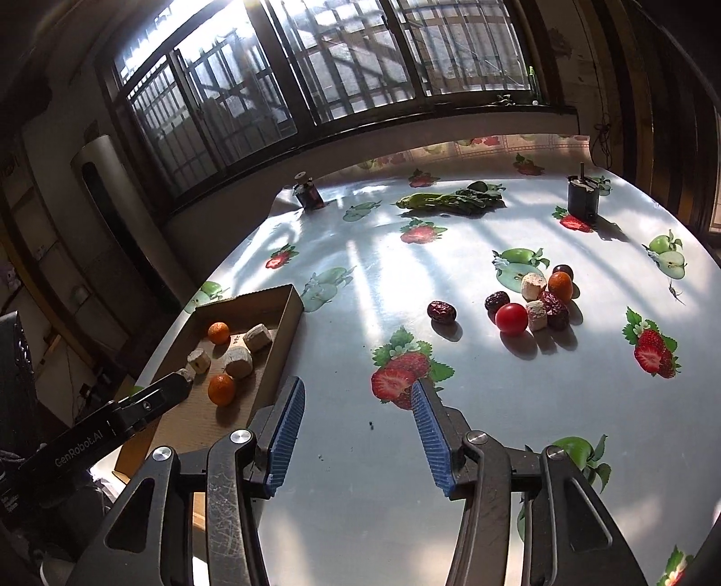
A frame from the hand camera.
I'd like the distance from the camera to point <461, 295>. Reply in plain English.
The depth of point <461, 295> is 29.4 centimetres.

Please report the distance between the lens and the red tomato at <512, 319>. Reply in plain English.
The camera sees the red tomato at <512, 319> at a depth of 22.0 centimetres.

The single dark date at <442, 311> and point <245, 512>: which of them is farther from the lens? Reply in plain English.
Ranking the single dark date at <442, 311> and point <245, 512> by depth, the farther comes out as the single dark date at <442, 311>.

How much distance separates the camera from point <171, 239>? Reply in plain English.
Looking through the camera, point <171, 239> is about 175.2 centimetres away.

